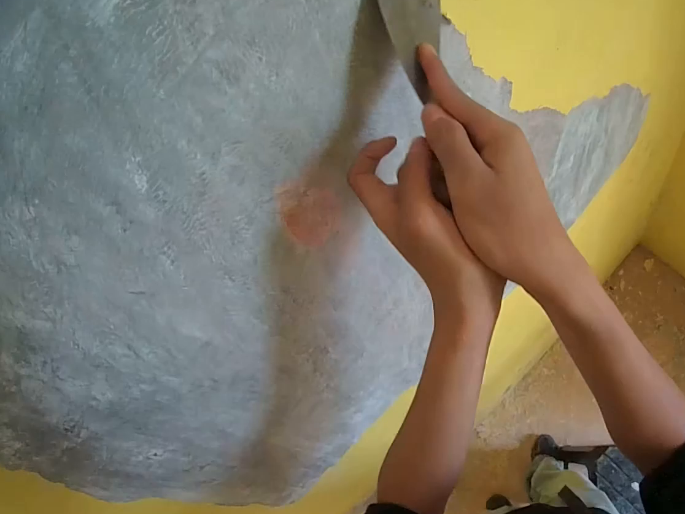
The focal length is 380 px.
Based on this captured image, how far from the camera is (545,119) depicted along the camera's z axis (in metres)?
0.398

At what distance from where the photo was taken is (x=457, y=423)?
9.98 inches

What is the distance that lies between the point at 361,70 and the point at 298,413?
15.14 inches

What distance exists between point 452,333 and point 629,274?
1.745 meters

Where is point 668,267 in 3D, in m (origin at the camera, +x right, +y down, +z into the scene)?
(1.557, 0.012, 1.323)

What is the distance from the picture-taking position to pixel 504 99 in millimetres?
334

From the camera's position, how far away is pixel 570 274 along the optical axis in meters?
0.172

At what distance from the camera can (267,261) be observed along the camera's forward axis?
289 mm

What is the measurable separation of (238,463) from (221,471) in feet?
0.088

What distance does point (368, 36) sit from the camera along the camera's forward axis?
222mm

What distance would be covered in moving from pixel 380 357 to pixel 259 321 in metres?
0.226

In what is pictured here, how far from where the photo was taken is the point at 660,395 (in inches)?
7.27

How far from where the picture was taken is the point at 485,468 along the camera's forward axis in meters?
1.256

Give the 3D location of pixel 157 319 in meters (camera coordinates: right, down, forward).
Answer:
(-0.139, 0.040, 0.251)

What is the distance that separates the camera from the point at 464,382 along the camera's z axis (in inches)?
9.31

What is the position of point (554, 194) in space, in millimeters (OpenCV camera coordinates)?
(341, -111, 543)

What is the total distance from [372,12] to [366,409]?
533 millimetres
